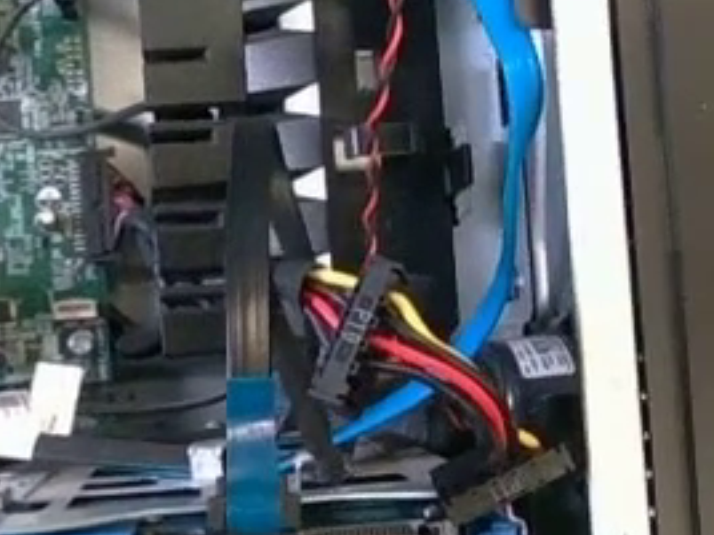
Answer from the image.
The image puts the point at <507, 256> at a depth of 22.5 cm.
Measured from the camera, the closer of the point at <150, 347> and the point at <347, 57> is the point at <347, 57>.
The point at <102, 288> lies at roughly 33.1 cm from the camera.
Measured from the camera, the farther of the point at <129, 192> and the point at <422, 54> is the point at <129, 192>.
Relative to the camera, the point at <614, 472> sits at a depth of 19.2 cm.
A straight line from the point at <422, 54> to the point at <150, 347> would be 13.2 cm long.
